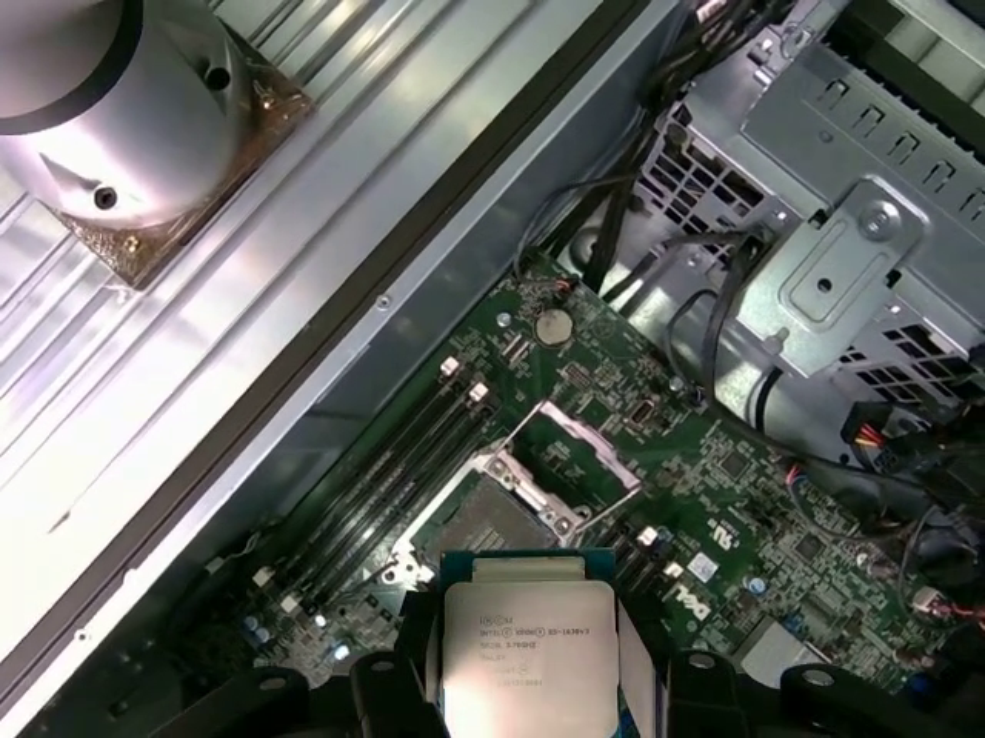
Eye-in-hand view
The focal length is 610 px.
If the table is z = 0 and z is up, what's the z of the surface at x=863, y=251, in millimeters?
98 millimeters.
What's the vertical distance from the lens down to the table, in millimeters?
355 millimeters.
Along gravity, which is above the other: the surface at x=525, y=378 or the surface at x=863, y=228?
The surface at x=863, y=228.
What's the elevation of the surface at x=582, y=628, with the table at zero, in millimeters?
205 millimeters.
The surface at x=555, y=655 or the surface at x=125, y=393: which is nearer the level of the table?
The surface at x=125, y=393.
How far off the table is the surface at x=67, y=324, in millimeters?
0 millimeters.
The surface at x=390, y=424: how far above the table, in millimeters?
23 millimeters.
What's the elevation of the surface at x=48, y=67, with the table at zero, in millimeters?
122 millimeters.
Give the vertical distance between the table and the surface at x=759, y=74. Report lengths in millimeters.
102 millimeters.
